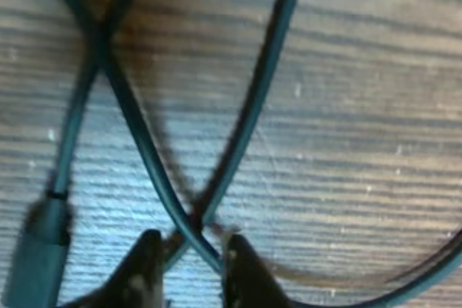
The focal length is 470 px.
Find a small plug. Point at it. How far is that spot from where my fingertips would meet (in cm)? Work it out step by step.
Where the fingertips would meet: pixel (193, 256), depth ~ 9.5 cm
Small plug: pixel (42, 249), depth ~ 12.8 cm
Ahead = object depth - fingertip depth = 12.8 - 9.5 = 3.3 cm
Right of the fingertips ~ -4.2 cm
Down from the fingertips ~ 1.0 cm
Distance = sqrt(ahead**2 + right**2 + down**2) = sqrt(3.3**2 + (-4.2)**2 + 1.0**2) = 5.4 cm
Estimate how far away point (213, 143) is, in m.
0.126
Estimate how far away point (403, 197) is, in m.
0.136
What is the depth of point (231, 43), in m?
0.117
